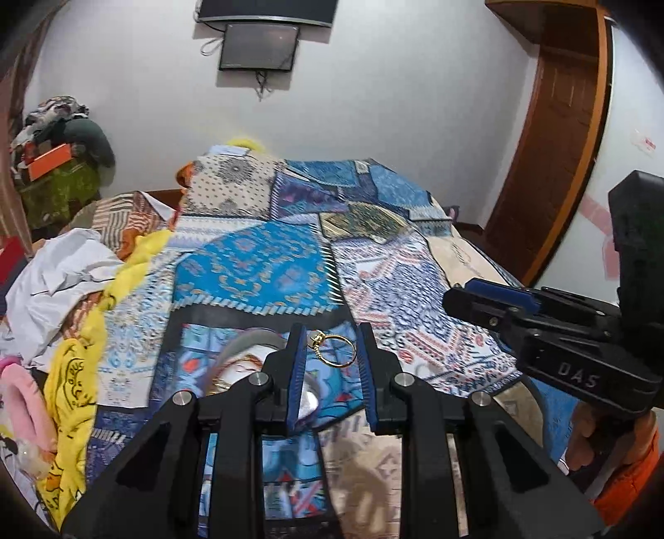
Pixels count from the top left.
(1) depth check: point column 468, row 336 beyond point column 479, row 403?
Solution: yes
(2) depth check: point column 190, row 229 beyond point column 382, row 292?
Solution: yes
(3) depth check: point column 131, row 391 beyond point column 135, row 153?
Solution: no
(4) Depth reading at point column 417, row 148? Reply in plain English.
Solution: 157.1 cm from the camera.
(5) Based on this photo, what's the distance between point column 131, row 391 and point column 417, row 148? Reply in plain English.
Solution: My estimate is 187.3 cm.
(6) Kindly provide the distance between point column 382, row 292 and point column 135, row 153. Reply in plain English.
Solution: That's roughly 164.6 cm.
